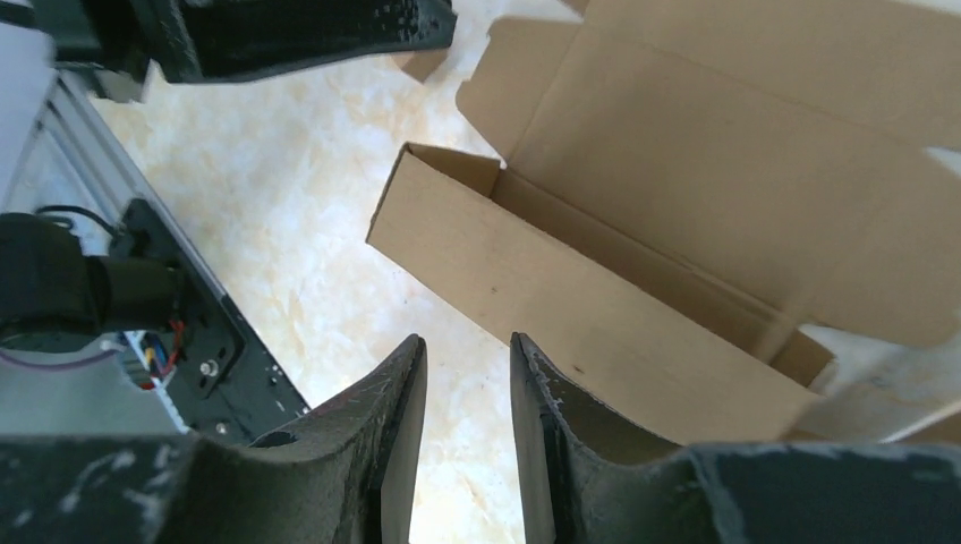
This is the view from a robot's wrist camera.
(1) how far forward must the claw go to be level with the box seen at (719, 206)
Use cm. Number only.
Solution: 10.2
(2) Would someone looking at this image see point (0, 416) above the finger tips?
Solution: no
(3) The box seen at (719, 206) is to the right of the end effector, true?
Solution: yes
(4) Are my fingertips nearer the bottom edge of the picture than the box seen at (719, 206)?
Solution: yes
